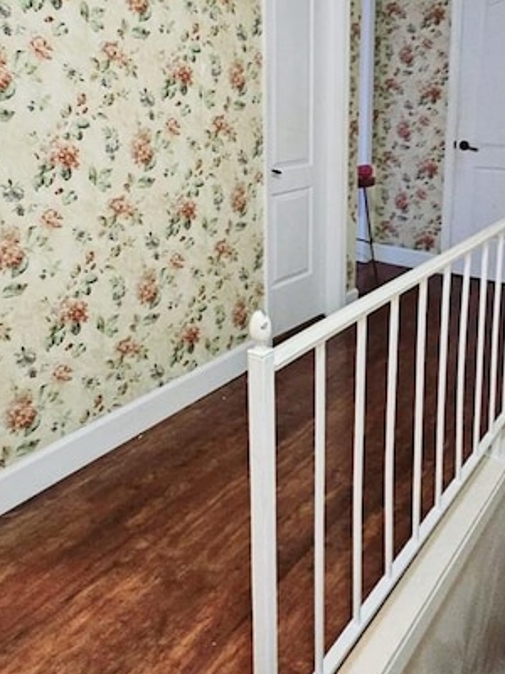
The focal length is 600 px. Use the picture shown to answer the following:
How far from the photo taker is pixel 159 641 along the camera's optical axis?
158 cm

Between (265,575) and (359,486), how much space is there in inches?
12.3

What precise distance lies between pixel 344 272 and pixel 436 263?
5.73 ft

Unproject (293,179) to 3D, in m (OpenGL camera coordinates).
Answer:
(0.20, 0.77, -2.78)

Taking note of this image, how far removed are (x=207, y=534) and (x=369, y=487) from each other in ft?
1.73

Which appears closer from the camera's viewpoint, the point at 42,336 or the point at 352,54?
the point at 42,336

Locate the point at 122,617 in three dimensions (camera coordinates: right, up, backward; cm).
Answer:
(-31, -63, -163)

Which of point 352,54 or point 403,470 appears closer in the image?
point 403,470

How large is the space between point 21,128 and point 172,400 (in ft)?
3.85

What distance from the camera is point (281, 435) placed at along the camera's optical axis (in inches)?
92.0

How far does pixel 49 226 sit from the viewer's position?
177cm

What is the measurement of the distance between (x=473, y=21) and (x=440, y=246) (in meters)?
1.46

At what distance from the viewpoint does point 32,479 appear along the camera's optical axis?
1.99 meters

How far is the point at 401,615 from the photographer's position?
5.25ft

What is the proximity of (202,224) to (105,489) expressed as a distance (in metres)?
0.96

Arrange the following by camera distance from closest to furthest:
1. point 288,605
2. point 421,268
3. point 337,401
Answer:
point 421,268
point 288,605
point 337,401

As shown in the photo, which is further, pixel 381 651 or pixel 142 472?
pixel 142 472

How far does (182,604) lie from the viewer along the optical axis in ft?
5.47

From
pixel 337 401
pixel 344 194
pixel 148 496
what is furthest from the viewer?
pixel 344 194

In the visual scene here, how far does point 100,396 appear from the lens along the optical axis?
212 centimetres

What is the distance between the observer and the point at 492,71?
11.0 feet

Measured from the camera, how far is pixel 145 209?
2044 millimetres

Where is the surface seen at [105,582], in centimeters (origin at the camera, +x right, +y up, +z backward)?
(-37, -58, -173)
